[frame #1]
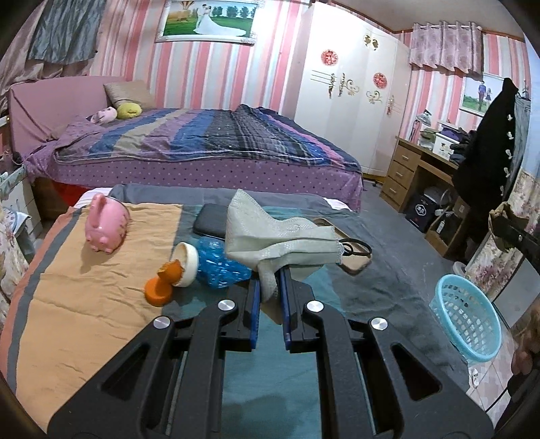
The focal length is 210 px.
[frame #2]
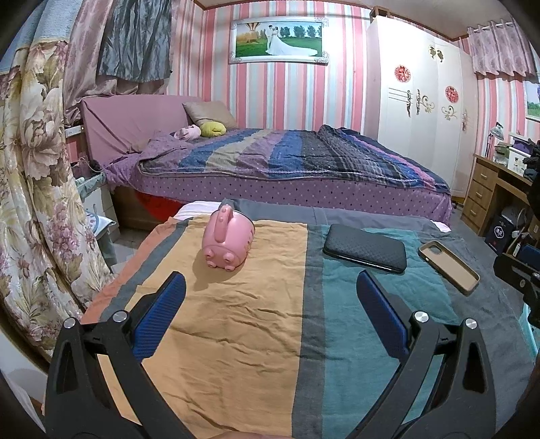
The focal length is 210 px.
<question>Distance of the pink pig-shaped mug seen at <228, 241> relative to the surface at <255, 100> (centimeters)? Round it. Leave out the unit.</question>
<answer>273</answer>
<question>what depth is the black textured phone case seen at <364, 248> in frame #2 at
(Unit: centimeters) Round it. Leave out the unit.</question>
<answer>33</answer>
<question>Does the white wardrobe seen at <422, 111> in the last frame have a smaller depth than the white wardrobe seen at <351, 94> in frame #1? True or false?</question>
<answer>True.</answer>
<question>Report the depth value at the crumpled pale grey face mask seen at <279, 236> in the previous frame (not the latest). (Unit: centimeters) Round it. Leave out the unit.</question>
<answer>11</answer>
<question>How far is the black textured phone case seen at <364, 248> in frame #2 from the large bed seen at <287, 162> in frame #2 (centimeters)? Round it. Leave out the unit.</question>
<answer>67</answer>
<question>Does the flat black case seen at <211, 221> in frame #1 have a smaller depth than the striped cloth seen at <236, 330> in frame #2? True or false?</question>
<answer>False.</answer>
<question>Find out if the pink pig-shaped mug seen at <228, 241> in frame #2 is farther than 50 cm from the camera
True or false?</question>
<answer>False.</answer>
